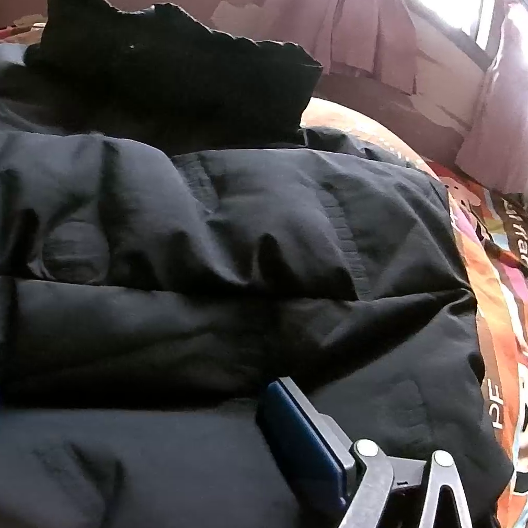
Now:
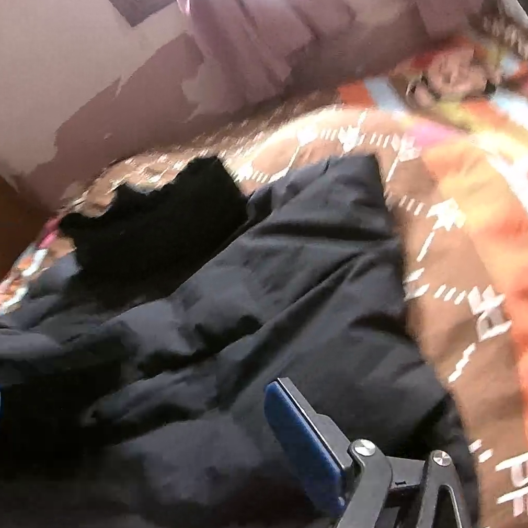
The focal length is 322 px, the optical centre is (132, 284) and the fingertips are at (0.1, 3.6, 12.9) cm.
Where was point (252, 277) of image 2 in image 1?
[337, 212]
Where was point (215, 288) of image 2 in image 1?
[288, 192]
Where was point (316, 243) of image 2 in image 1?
[424, 230]
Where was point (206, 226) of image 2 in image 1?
[254, 111]
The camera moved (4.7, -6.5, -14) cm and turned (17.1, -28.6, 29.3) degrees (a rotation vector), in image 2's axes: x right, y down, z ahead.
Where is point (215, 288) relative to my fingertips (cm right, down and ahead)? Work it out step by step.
In image 1: (288, 192)
Lens distortion: significant, but it mostly cancels in the depth
With the camera's turn undone = (288, 192) rotated by (-17.1, 28.6, -29.3) degrees = (459, 138)
Disparity in x = 459 − 215 = 244 px
Pixels from centre = 459 − 132 = 327 px
Depth = (focal length × move right − pixels from centre × move ahead) / disparity = (322 × 4.7 − 327 × (-14)) / 244 = (1513.4 − (-4578)) / 244 = 6091.4 / 244 = 25.0 cm
Right of the camera = (x − centre x) × depth / focal length = (215 − 132) × 25.0 / 322 = 6.4 cm
Down from the camera = (y − centre y) × depth / focal length = (288 − 284) × 25.0 / 322 = 0.3 cm
Offset = (right, down, depth) − fingertips = (6.4, 0.3, 25.0) − (0.1, 3.6, 12.9) = (6.3, -3.3, 12.1) cm
Between the fingers? no
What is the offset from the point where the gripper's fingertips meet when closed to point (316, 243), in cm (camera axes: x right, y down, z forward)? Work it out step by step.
In image 1: (424, 230)
Lens distortion: too large to triangulate
Estimated depth ≈ 19.5 cm
Right of the camera ≈ 12.7 cm
Down from the camera ≈ -2.8 cm
Offset = (right, down, depth) − fingertips = (12.7, -2.8, 19.5) − (0.1, 3.6, 12.9) = (12.6, -6.4, 6.6) cm
Between the fingers? no
